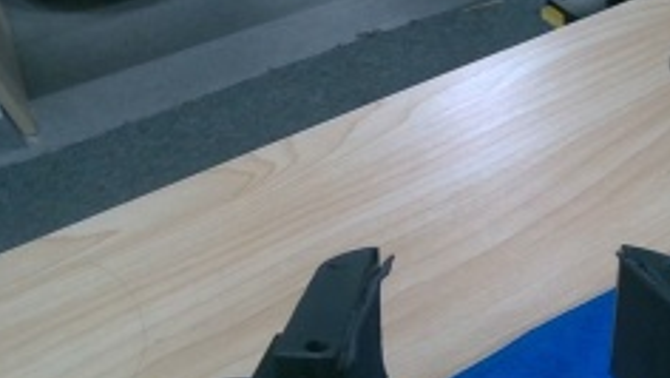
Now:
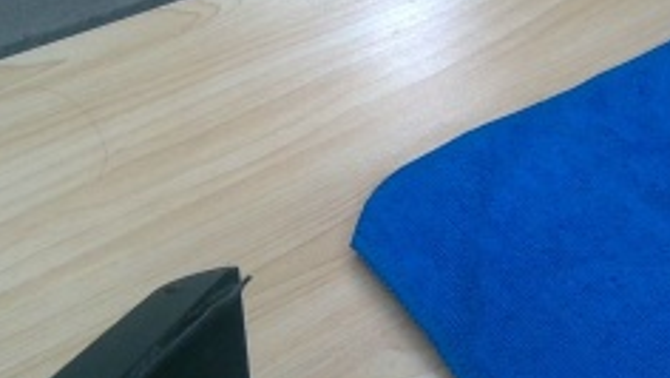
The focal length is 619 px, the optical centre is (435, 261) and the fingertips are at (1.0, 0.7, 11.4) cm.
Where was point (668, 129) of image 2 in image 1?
out of view
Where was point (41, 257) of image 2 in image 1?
out of view
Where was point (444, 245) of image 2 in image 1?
out of view
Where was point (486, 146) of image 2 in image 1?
[551, 348]
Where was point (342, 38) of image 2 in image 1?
[398, 201]
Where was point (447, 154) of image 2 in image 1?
[505, 361]
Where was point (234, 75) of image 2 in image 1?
[282, 248]
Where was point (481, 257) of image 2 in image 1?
out of view
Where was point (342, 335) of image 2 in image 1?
out of view
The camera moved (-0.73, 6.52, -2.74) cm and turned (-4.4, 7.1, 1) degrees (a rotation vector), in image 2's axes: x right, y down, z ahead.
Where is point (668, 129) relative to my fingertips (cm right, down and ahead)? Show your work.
In image 1: out of view, so can't triangulate
Depth ≈ 29.5 cm
Right of the camera = (x - centre x) * depth / focal length = (668 - 435) * 29.5 / 619 = 11.1 cm
Down from the camera = (y - centre y) * depth / focal length = (129 - 261) * 29.5 / 619 = -6.3 cm
From the fingertips = (right, down, depth) - fingertips = (11.1, -6.3, 29.5) - (1.0, 0.7, 11.4) = (10.1, -7.0, 18.1) cm
Between the fingers? no
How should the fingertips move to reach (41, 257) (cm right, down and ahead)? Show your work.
In image 1: out of view, so can't triangulate
Depth ≈ 23.9 cm
Right of the camera ≈ -15.4 cm
Down from the camera ≈ -0.2 cm
From the fingertips = (right, down, depth) - fingertips = (-15.4, -0.2, 23.9) - (1.0, 0.7, 11.4) = (-16.4, -0.9, 12.5) cm
Between the fingers? no
